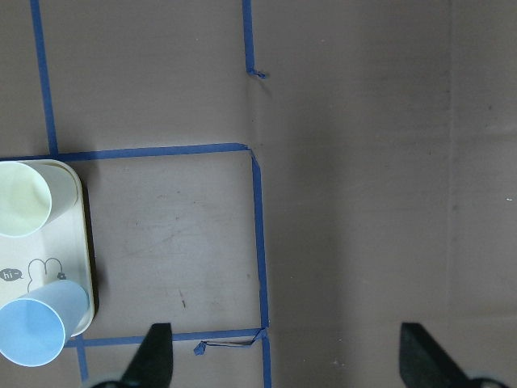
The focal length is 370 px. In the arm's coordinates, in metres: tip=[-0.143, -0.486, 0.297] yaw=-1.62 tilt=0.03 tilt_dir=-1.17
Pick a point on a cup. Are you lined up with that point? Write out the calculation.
Cup: pixel (40, 321)
Going straight down, the gripper lands at: (265, 217)
Offset right in the picture ≈ -0.277 m
Offset up in the picture ≈ -0.117 m
Picture right, in the arm's axes = (cos(yaw), sin(yaw)) = (cos(-1.62), sin(-1.62)) = (-0.049, -0.999)
Picture up, in the arm's axes = (-sin(yaw), cos(yaw)) = (0.999, -0.049)
Move = offset right × picture right + offset up × picture up = -0.277 × (-0.049, -0.999) + (-0.117) × (0.999, -0.049) = (-0.103, 0.282) m
Goal = tip + move = (-0.143, -0.486) + (-0.103, 0.282) = (-0.246, -0.204) m
Distance to move = √((-0.103)² + 0.282²) = 0.300 m
Lined up (within 0.02 m)? 0.300 ≥ 0.02, so no
